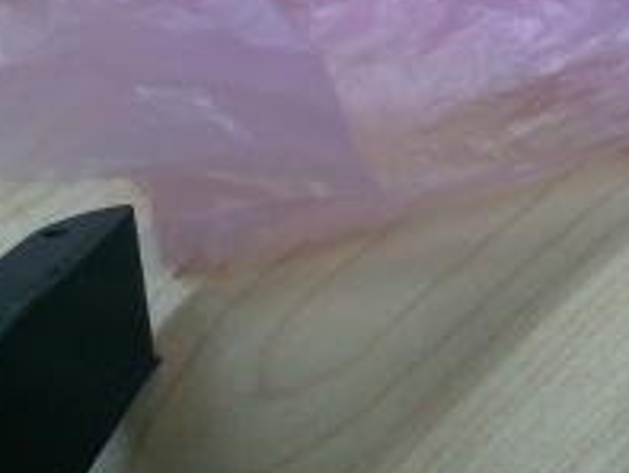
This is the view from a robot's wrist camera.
How far do you reckon the spot at x=378, y=183 is from the bag at x=362, y=27?
about 2.5 centimetres
Along the viewing direction, how far away is the spot at x=375, y=317?
about 10.3 centimetres
Find the depth of the bag at x=362, y=27.
about 11.0 centimetres
distance from the spot at x=458, y=116 to the spot at x=378, y=349?
about 3.8 centimetres
Camera distance of the spot at x=276, y=49?
about 11.0 centimetres
Could you work out the distance between the spot at x=49, y=17 and the spot at x=276, y=49?
about 3.3 centimetres
